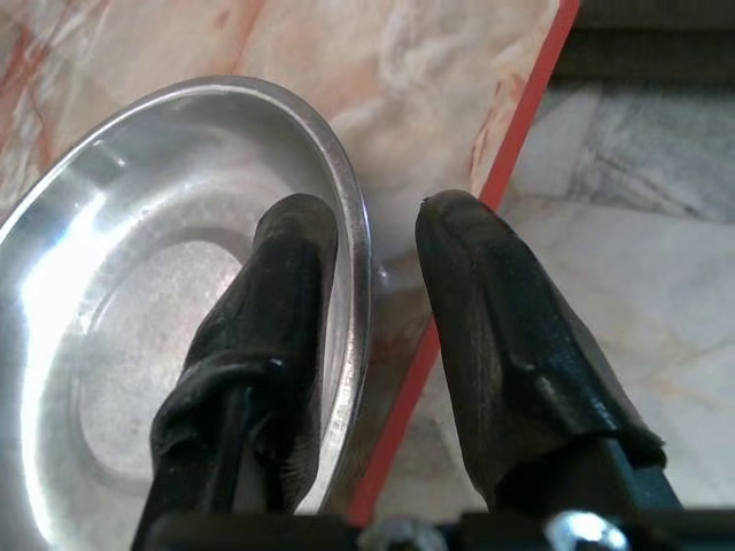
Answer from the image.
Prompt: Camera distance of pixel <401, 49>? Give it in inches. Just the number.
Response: 7.1

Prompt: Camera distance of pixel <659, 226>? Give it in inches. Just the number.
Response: 33.9

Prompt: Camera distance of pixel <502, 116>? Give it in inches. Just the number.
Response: 6.0

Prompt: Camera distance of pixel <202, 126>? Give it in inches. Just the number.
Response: 7.2

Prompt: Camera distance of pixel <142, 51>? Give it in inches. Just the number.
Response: 11.0

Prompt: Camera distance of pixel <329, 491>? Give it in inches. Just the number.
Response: 4.1

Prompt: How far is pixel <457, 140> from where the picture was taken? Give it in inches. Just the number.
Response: 6.1

